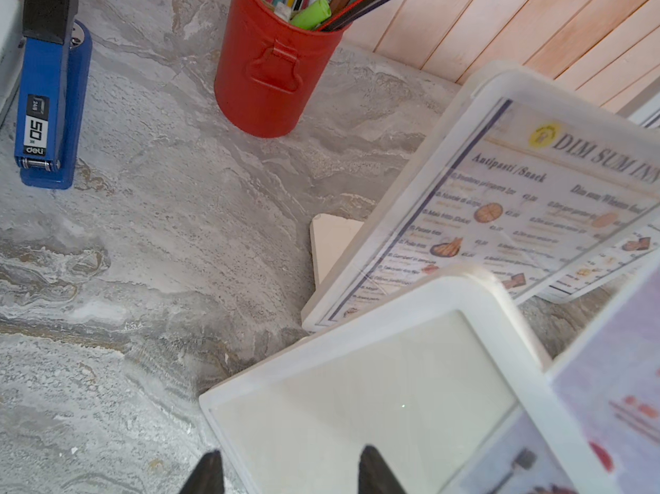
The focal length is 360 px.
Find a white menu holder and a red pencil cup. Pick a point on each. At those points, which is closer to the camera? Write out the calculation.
White menu holder: at (410, 381), depth ~ 12.4 cm
Red pencil cup: at (276, 58), depth ~ 26.4 cm
Depths: 12.4 < 26.4
Closer: white menu holder
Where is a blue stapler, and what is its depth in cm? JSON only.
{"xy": [57, 38], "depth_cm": 24.8}
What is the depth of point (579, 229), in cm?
22.0
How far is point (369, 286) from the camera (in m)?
0.26
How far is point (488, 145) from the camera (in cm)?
16.8
